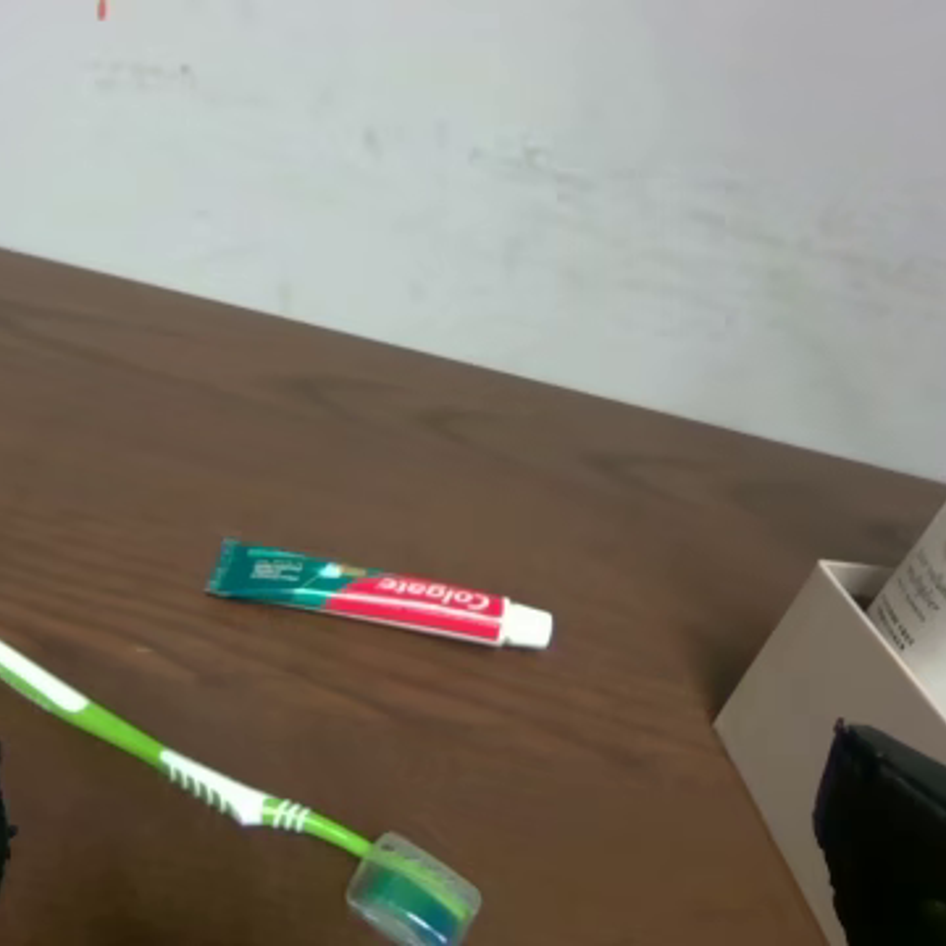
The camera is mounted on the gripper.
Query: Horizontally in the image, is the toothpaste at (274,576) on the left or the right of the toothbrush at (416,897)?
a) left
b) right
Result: a) left
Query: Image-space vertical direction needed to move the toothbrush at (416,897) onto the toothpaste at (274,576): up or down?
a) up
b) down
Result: a) up
